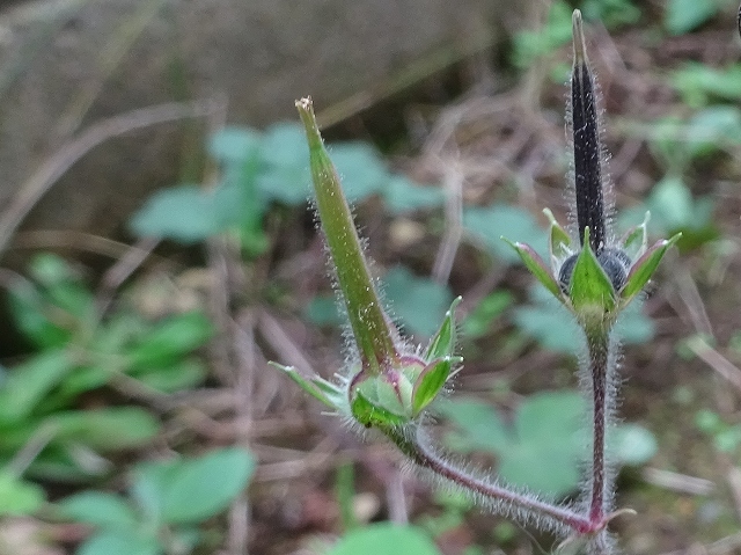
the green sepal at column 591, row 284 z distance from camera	9.2 centimetres
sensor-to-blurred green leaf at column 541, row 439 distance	15.3 centimetres
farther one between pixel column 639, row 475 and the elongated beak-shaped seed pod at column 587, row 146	Pixel column 639, row 475
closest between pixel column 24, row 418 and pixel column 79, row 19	Pixel column 24, row 418
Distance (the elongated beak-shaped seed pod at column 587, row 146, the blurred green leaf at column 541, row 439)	7.0 centimetres
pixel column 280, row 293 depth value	20.9 centimetres
